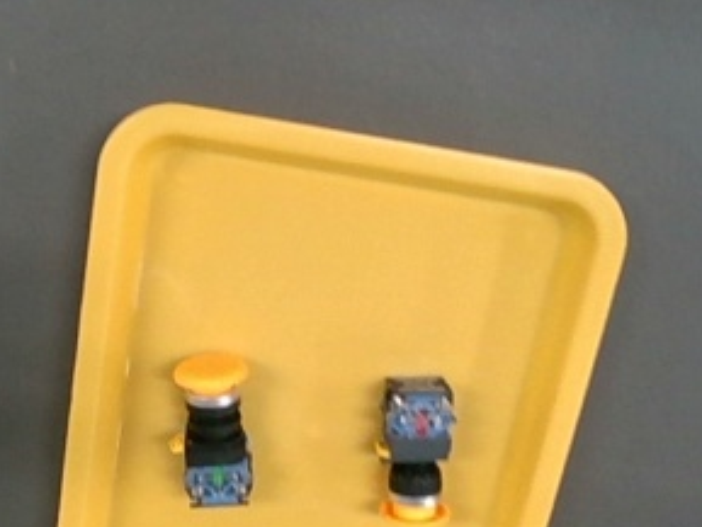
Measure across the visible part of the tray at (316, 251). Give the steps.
True size ~ 26.6 cm
Opposite edges: (75, 384), (565, 468)
Size in the image = sqrt((565 - 75)**2 + (468 - 384)**2) = 497 px
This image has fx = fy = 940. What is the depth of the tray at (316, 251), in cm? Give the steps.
Depth = focal length * true size / size in the image = 940 * 26.6 / 497 = 50.3 cm
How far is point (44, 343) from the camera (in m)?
0.52
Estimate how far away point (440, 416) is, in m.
0.50
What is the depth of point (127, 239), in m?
0.48
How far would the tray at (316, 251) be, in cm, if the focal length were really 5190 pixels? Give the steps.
Depth = focal length * true size / size in the image = 5190 * 26.6 / 497 = 277.8 cm
